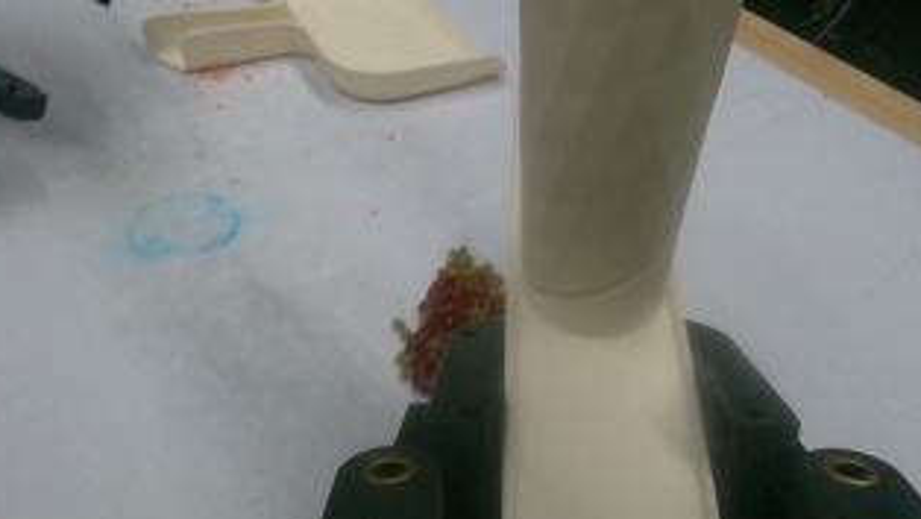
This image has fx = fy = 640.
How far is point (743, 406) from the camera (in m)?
0.08
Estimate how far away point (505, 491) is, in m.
0.08
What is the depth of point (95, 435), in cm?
22.2
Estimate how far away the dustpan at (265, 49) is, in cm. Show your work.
Real span ~ 19.6 cm
Edges: (148, 49), (482, 49)
Span in pixels = 482 - 148 = 334 px
Depth = focal length * real span / span in pixels = 640 * 19.6 / 334 = 37.6 cm
